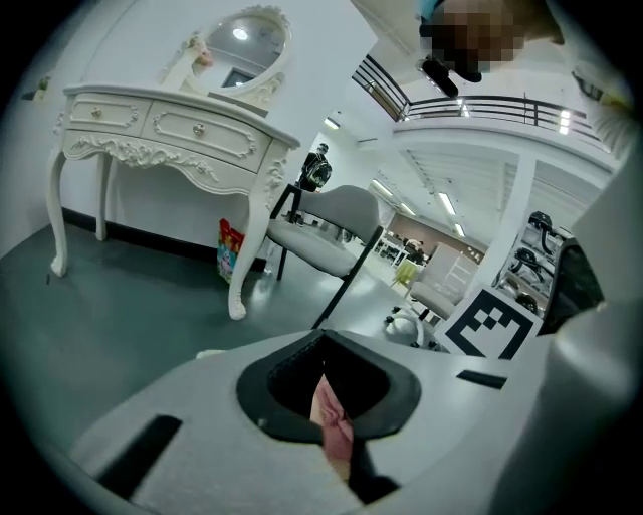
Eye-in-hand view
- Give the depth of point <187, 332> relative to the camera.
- Roughly 42.8 cm from the viewpoint.
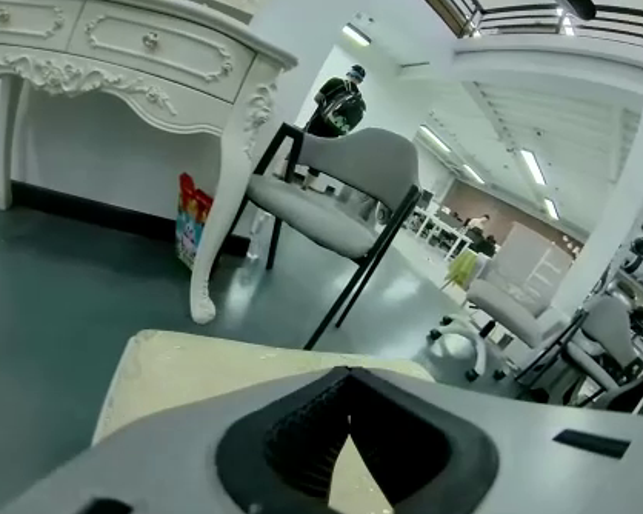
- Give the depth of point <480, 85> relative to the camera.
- Roughly 254.1 cm from the viewpoint.
